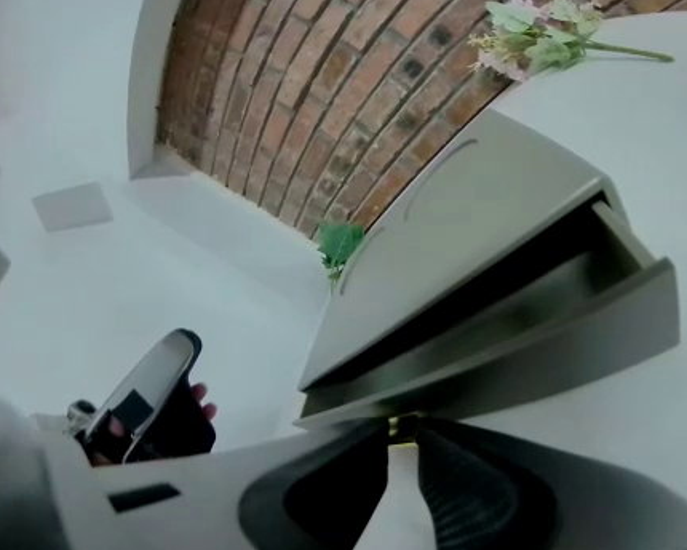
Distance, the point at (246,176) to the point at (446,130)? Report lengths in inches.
Approximately 20.4in.
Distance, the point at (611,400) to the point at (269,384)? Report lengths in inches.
Approximately 27.2in.
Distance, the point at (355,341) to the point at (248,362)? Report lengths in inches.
Approximately 23.2in.
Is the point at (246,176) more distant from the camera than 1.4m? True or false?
False.
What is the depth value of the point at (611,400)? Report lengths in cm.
That's 4.1cm.
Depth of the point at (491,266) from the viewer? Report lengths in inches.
3.1in from the camera.
